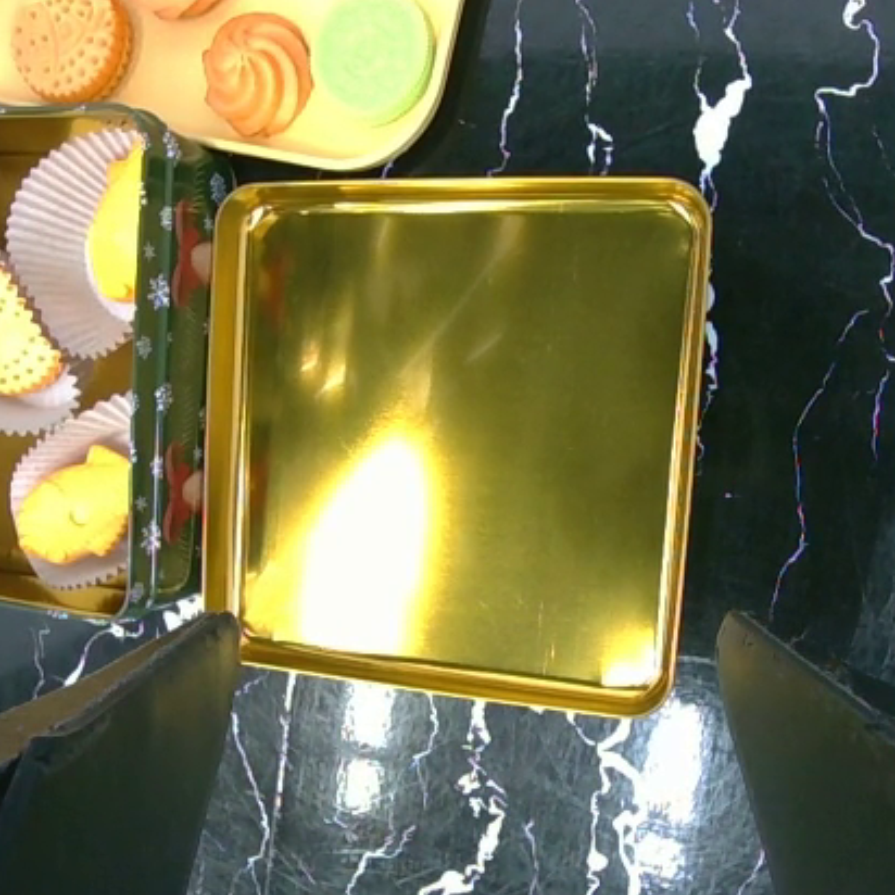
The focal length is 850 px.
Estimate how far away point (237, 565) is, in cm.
32.4
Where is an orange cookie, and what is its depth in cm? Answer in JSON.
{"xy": [72, 38], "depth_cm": 31.2}
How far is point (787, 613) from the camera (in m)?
0.281
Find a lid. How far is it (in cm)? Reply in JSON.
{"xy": [459, 363], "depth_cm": 30.0}
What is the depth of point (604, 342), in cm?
28.6
